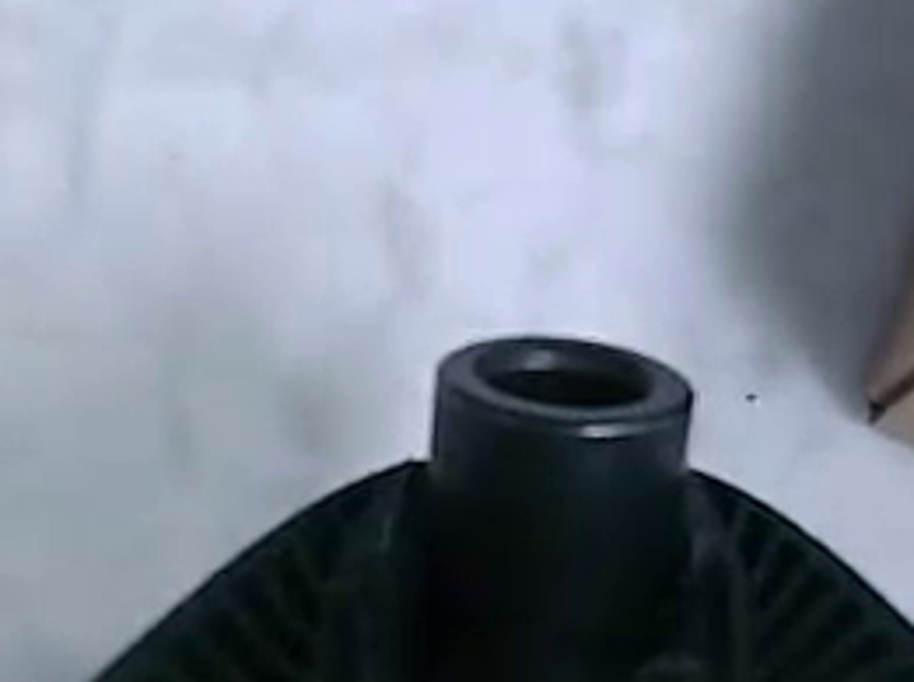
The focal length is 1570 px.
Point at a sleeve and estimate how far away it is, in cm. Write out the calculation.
Pixel: (544, 596)
Edge pixels: (410, 595), (683, 608)
Span in pixels = sqrt((683 - 410)^2 + (608 - 595)^2) = 273 px
True span ≈ 2.1 cm
Depth = focal length * true span / span in pixels = 1570 * 2.1 / 273 = 12.1 cm
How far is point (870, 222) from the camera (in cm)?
20.0
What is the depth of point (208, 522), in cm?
17.3
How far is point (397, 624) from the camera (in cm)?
12.0
